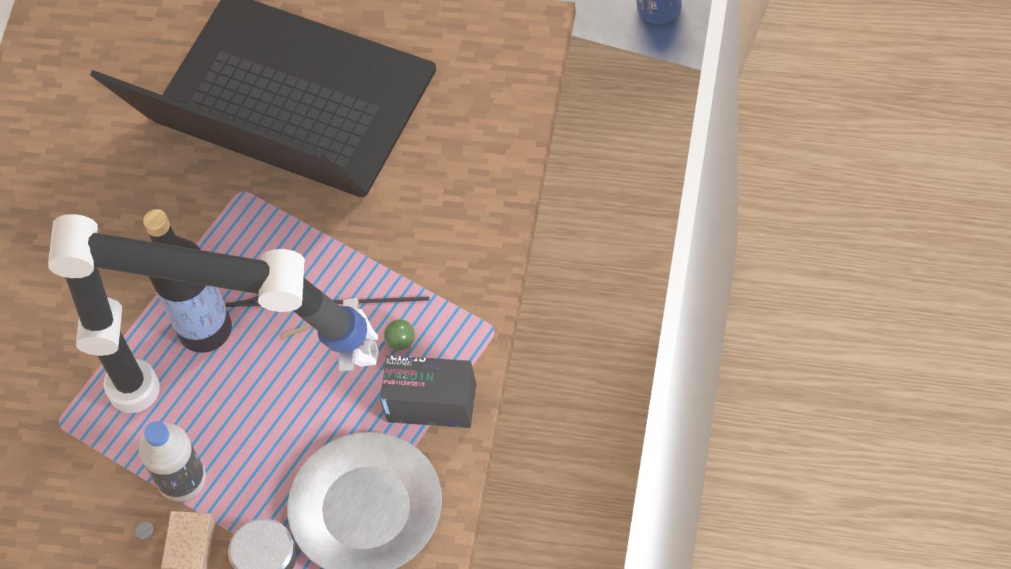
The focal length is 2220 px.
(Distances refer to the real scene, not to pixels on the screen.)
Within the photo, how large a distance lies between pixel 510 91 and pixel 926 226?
0.961 metres

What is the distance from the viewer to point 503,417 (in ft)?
12.177

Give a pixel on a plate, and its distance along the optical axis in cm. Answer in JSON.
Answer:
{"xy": [365, 502], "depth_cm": 290.5}

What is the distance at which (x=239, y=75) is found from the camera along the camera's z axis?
3.234 meters

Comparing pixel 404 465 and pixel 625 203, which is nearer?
pixel 404 465

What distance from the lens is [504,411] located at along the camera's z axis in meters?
3.716

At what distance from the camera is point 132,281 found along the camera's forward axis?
3101 mm

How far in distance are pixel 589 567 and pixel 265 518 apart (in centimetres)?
84.0

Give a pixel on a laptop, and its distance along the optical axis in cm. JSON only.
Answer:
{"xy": [289, 94], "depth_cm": 321.2}

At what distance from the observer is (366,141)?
3161 millimetres

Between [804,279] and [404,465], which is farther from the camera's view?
[804,279]

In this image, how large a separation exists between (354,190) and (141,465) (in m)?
0.481

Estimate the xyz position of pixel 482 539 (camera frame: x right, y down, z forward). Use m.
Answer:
(-0.038, 0.416, 3.611)

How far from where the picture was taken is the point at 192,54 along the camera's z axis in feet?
10.696

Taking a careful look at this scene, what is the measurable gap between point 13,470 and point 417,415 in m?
0.552

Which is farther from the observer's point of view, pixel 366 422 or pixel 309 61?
pixel 309 61

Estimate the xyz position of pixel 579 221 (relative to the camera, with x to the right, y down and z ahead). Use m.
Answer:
(0.129, -0.111, 3.877)

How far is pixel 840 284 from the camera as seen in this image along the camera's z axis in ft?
12.376

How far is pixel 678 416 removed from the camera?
291.7 centimetres
